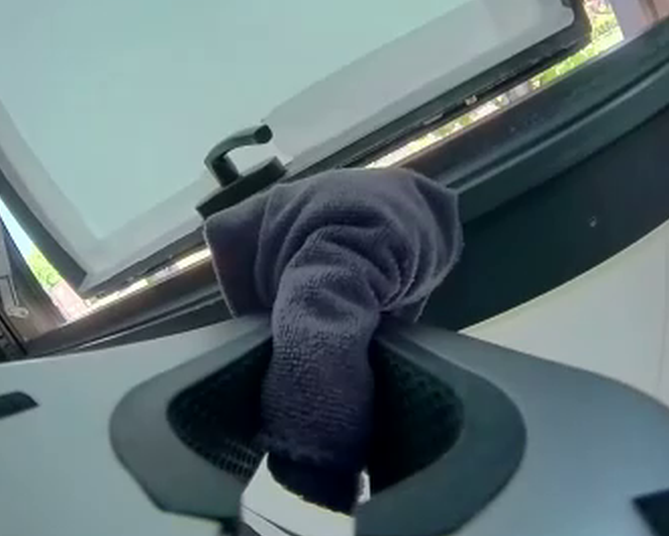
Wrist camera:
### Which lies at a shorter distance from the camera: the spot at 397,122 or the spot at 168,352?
The spot at 168,352.

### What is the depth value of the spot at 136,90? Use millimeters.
282 millimetres.

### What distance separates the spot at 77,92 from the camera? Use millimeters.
284 millimetres.

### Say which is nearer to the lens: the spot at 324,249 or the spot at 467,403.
The spot at 467,403.

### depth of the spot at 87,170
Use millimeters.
360 millimetres.

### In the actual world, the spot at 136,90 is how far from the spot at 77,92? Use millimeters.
105 millimetres.

